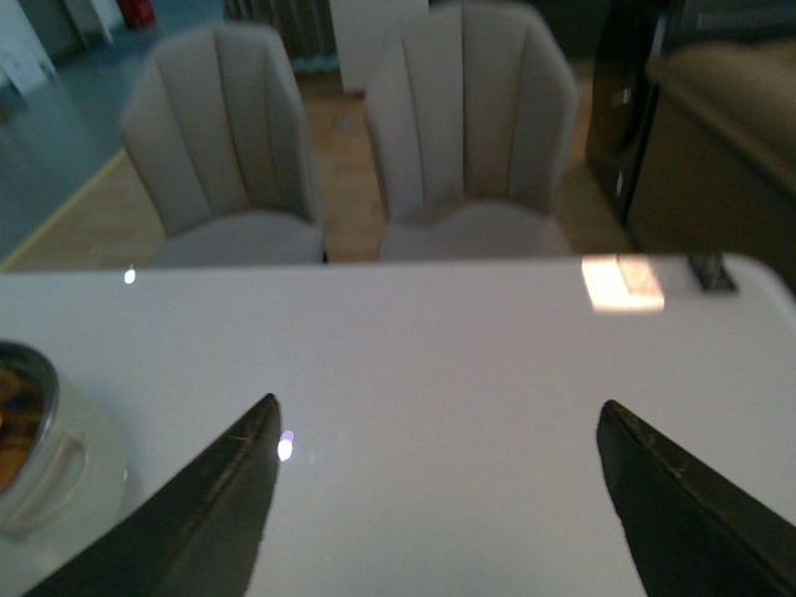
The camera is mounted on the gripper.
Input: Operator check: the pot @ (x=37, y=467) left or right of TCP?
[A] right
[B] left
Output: B
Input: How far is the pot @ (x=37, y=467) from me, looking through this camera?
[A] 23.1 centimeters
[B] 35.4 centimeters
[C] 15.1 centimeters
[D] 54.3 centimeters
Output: B
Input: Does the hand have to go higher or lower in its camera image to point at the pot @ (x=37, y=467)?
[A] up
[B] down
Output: B
